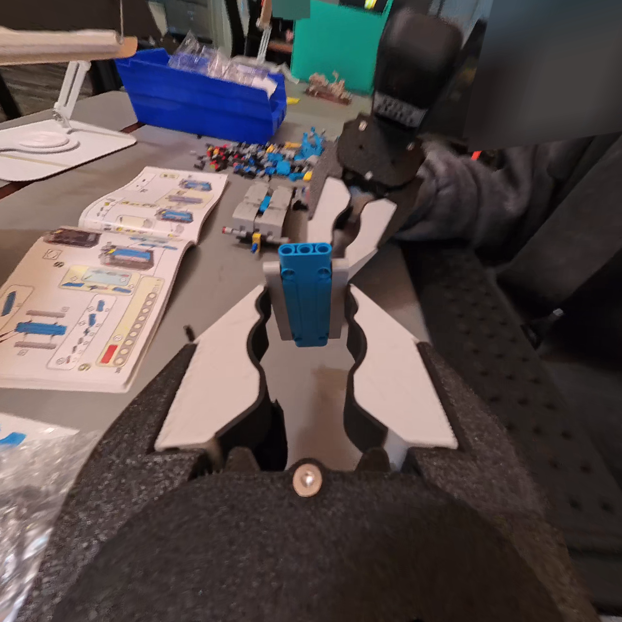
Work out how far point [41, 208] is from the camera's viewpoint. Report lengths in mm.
309

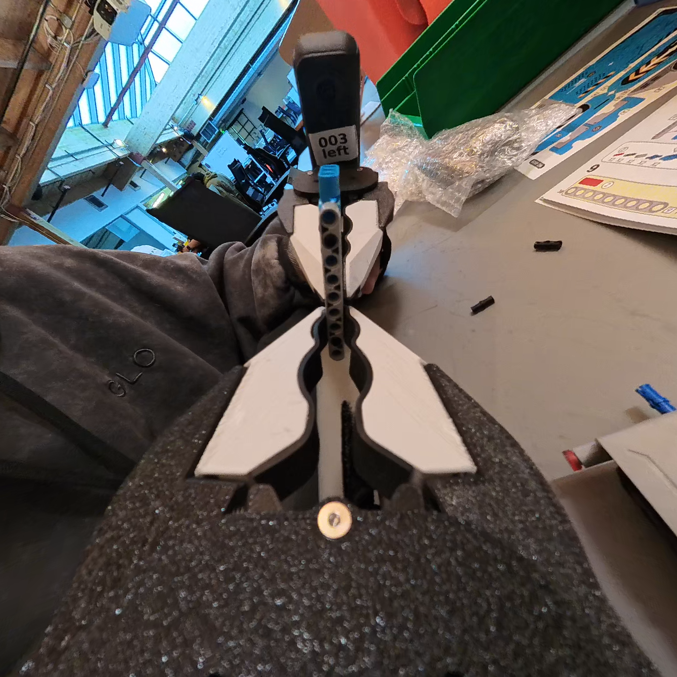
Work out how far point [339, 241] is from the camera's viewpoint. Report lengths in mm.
104

